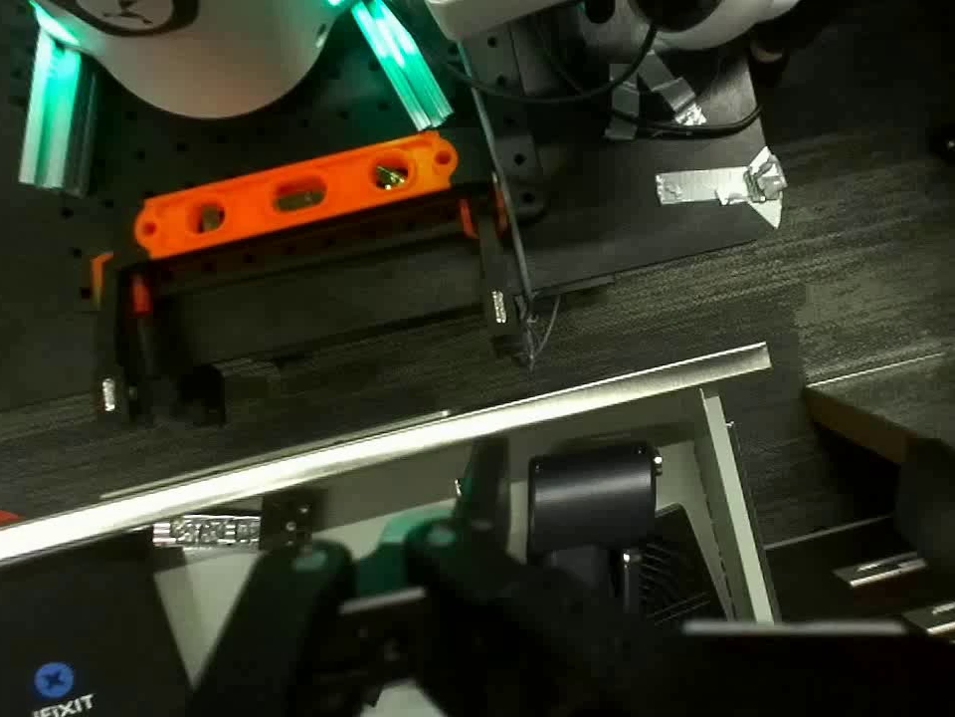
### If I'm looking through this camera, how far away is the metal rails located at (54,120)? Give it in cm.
42.8

